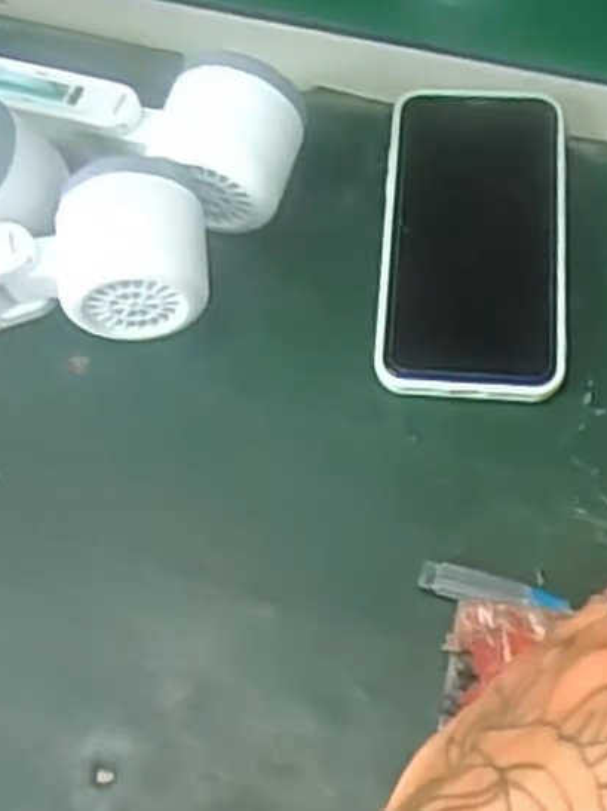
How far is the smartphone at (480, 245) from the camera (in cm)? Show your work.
Edge pixels: (471, 91), (469, 399)
True size across the view ≈ 12.7 cm
Size in pixels = √((471 - 469)² + (399 - 91)²) = 308 px
Focal length ≈ 1080 px
Depth = focal length × true size / size in pixels = 1080 × 12.7 / 308 = 44.5 cm
